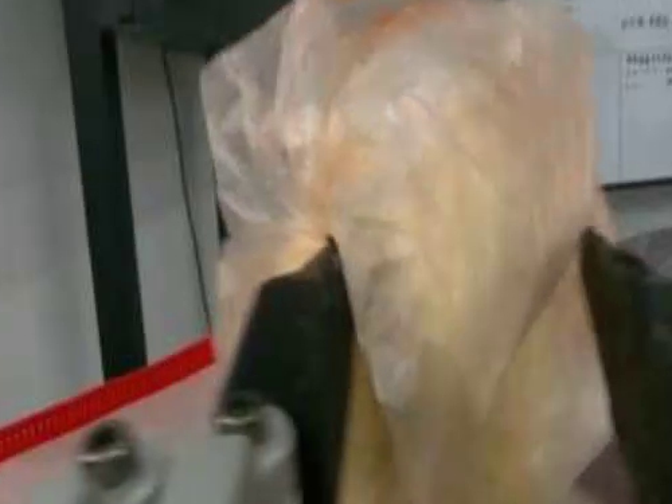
- The surface at (x=641, y=2) or the surface at (x=110, y=288), which one's closer?
- the surface at (x=110, y=288)
- Is it more than 3 m from the camera to the surface at (x=631, y=39)?
- no
- how far away is the surface at (x=190, y=290) from the camera in this shot
(Unit: m) No need to be exact.
- about 1.4 m
- Compute the depth of the surface at (x=40, y=3) in camera coordinates. (Unit: m) No need to be exact.
- about 0.9 m
- i need the depth for the surface at (x=648, y=32)
(Unit: m) No need to be exact.
- about 2.5 m
- distance from the surface at (x=190, y=290) to the surface at (x=40, y=3), in m? No need to be exact.
- about 0.6 m
